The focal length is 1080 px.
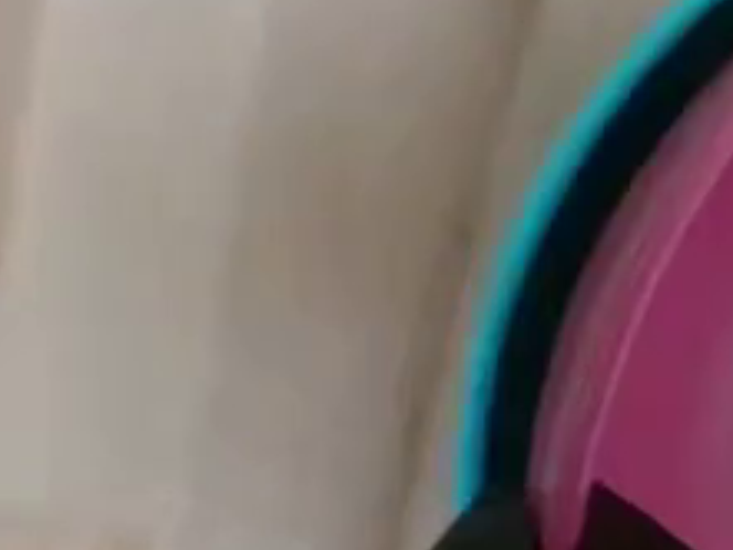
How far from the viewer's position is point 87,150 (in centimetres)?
23.1

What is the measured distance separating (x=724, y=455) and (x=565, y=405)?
47mm

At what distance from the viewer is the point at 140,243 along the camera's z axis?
23.5 centimetres

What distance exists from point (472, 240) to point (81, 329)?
0.289 feet

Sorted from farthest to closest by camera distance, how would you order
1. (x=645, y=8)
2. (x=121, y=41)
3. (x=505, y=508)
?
(x=121, y=41)
(x=645, y=8)
(x=505, y=508)

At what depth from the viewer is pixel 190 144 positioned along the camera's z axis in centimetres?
23.3

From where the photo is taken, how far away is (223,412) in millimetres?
242

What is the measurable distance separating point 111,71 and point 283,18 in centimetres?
3.8

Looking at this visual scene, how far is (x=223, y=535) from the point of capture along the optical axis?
0.246 m

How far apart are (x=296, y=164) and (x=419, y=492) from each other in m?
0.080

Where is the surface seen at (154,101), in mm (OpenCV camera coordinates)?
(-44, -36, 231)

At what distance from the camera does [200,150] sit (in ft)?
0.764

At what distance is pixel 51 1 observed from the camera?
22.6 cm

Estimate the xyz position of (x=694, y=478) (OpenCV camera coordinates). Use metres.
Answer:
(0.041, 0.025, 0.129)

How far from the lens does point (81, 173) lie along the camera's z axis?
9.14 inches

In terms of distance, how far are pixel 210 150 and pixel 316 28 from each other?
0.113 ft

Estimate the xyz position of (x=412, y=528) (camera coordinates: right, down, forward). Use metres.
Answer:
(0.011, 0.060, 0.249)

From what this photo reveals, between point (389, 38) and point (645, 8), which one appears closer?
point (645, 8)

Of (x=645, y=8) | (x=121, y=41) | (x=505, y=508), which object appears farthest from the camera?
(x=121, y=41)

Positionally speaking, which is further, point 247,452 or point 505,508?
point 247,452

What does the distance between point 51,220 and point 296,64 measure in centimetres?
6.2

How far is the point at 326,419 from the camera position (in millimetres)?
243
